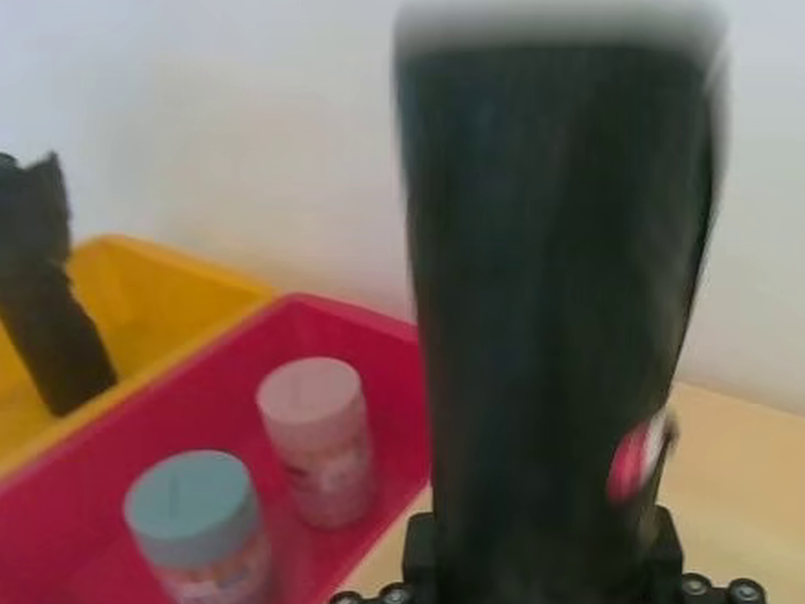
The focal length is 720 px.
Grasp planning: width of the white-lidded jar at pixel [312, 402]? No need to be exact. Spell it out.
Four centimetres.

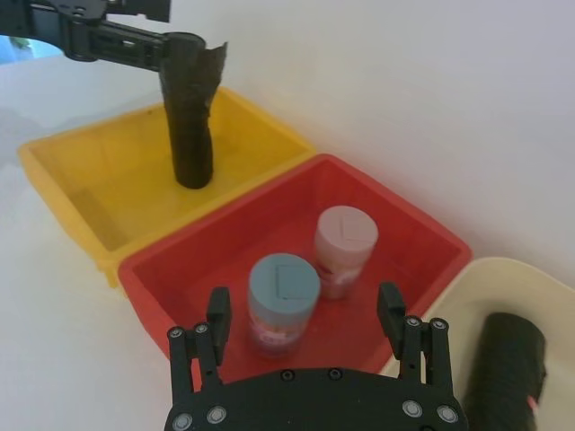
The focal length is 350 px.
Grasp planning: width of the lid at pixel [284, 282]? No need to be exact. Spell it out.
Five centimetres.

